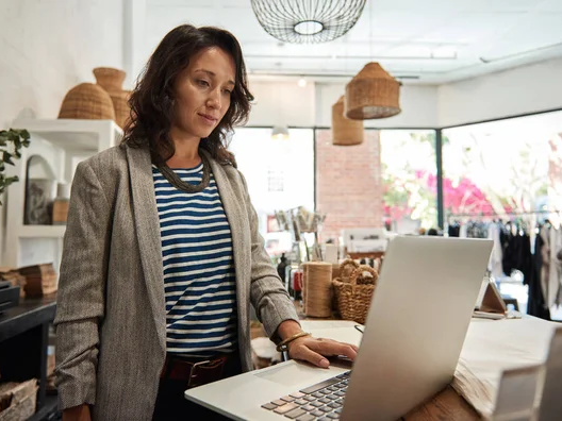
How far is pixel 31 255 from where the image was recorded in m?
2.34

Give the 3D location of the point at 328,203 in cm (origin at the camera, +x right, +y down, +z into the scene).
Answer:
(74, -11, 692)

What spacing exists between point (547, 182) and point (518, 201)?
1.43 feet

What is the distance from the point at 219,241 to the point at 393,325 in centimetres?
61

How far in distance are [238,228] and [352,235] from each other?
2.47 metres

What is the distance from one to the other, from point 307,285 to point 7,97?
160cm

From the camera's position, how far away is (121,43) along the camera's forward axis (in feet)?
13.2

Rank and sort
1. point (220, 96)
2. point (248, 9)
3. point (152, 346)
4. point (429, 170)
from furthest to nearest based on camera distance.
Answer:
point (429, 170), point (248, 9), point (220, 96), point (152, 346)

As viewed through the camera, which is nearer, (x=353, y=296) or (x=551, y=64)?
(x=353, y=296)

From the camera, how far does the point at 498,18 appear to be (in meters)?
4.98

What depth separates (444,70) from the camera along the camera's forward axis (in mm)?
6527

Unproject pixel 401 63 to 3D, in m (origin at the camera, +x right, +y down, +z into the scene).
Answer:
(1.70, -2.07, 6.27)

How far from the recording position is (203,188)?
3.69ft

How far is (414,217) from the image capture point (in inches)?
281

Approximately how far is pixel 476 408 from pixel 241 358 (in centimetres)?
58

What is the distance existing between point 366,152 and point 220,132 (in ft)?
19.7

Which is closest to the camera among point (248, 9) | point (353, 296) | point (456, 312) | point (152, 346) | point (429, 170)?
point (456, 312)

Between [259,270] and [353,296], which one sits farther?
[353,296]

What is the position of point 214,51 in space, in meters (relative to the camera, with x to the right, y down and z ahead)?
(-0.17, -0.41, 1.14)

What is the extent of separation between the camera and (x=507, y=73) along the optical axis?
21.1 feet

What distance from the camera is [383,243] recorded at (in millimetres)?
3298

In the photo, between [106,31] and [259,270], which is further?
[106,31]

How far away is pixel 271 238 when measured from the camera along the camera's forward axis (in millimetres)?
6776
